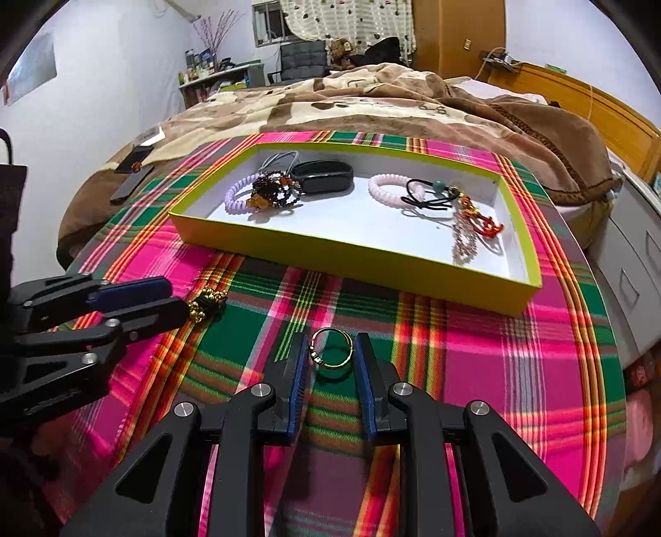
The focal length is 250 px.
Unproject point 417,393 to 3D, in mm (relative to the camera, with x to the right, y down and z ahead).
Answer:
(30, 39, 75)

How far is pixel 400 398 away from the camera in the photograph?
2.91 inches

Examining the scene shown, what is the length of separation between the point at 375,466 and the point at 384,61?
8.500 feet

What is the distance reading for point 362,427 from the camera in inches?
4.18

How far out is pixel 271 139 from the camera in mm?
365

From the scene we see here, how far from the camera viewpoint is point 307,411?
0.113 m

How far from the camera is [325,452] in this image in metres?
0.099

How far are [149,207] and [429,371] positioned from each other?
1.151 feet

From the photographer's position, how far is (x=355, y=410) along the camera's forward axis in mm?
112

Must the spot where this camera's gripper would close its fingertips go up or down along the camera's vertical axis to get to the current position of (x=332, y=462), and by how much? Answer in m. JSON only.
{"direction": "down", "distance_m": 0.050}

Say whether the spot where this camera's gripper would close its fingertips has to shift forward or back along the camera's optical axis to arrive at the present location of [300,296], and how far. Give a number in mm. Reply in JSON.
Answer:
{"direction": "forward", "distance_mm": 30}

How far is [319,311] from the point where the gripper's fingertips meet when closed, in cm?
2.8

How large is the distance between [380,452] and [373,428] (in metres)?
0.048

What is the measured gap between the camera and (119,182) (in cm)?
48.8

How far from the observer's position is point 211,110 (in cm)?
80.4

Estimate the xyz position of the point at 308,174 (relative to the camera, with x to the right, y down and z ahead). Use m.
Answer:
(-0.020, -0.101, 0.237)

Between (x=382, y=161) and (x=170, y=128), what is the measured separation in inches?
35.41

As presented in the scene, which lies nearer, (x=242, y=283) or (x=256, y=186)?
(x=242, y=283)

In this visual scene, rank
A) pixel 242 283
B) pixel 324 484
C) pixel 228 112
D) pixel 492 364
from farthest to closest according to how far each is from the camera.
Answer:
pixel 228 112 → pixel 242 283 → pixel 492 364 → pixel 324 484

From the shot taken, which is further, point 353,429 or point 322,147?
point 322,147

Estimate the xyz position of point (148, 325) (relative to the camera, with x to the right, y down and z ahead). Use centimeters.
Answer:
(-9.1, 2.4, 10.3)

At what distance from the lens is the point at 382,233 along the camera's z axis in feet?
0.627

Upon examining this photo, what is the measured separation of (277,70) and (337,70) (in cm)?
60.3

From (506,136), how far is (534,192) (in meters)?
0.526

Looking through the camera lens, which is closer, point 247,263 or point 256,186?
point 247,263

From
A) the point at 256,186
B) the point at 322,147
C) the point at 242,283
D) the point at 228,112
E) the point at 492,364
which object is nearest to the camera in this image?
the point at 492,364

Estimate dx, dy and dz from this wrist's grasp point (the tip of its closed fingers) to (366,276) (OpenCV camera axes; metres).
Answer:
(0.022, -0.037, 0.028)
